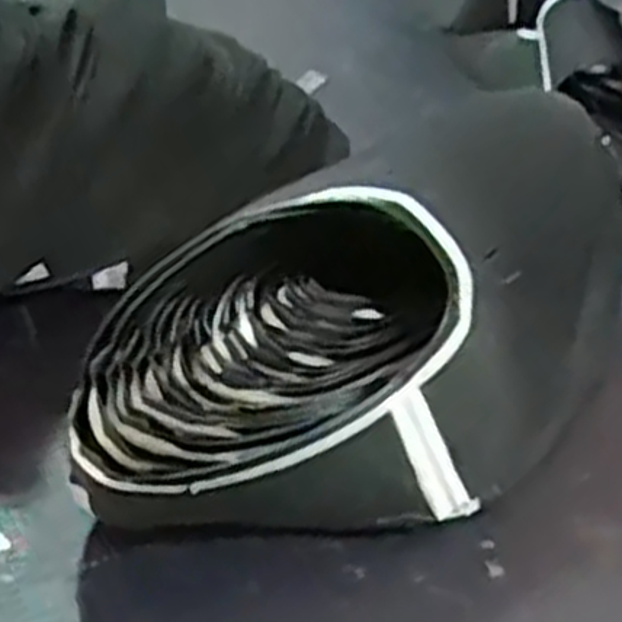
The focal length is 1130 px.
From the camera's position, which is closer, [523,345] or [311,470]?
[311,470]

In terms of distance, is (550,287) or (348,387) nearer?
(348,387)

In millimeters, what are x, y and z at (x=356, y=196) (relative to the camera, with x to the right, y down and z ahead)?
(20, -49, 487)

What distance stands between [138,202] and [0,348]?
0.310 feet

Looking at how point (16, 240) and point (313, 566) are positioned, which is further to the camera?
point (16, 240)

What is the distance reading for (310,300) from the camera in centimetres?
46.4

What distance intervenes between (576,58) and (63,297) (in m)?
0.391

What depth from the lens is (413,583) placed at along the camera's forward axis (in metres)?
0.448

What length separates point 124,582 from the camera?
425 millimetres

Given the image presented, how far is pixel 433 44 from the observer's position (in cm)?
83.4

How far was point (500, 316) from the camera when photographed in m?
0.468

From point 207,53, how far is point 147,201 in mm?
96

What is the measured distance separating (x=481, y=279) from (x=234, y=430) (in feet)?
0.408

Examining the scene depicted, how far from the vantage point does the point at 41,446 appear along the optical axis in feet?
1.537

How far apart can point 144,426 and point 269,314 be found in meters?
0.075

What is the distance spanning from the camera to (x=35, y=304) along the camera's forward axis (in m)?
0.528

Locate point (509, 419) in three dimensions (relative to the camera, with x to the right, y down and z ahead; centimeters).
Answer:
(8.1, 4.4, 47.6)

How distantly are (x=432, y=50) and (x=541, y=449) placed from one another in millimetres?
419

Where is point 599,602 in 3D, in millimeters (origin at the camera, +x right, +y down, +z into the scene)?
(110, 112, 452)

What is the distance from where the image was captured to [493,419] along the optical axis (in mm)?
469

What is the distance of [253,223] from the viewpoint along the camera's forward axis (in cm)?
48.5
